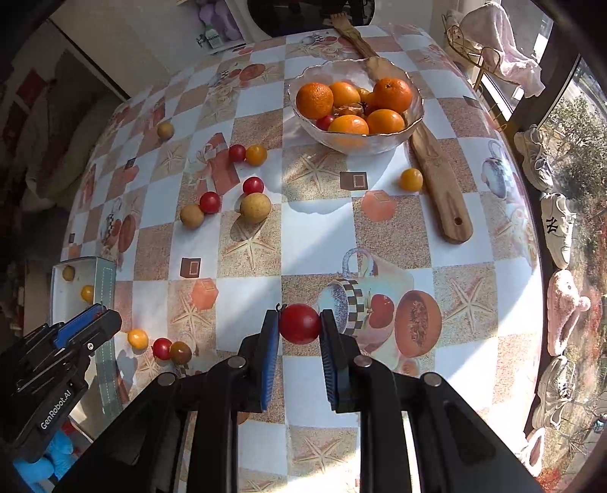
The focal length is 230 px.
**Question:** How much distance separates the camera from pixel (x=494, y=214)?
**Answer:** 0.155 m.

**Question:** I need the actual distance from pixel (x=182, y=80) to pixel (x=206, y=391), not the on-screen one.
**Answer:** 0.510 m.

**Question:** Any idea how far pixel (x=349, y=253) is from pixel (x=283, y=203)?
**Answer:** 0.074 m.

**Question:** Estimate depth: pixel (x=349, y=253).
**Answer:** 0.185 m.

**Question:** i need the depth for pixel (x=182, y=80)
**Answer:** 0.317 m.

